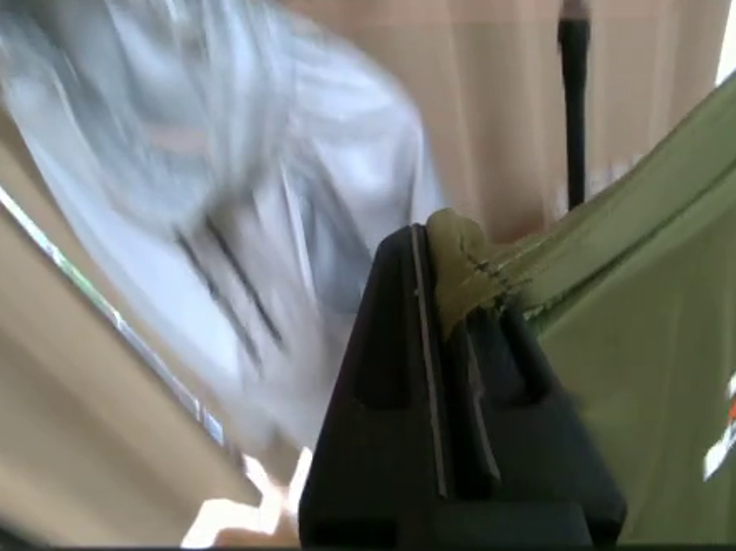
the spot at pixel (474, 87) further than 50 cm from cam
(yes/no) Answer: yes
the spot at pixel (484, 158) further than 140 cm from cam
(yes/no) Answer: no
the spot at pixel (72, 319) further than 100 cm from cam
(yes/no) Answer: no
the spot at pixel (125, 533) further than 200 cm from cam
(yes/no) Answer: no
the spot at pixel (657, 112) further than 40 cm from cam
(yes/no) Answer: yes
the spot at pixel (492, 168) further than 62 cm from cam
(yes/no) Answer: yes
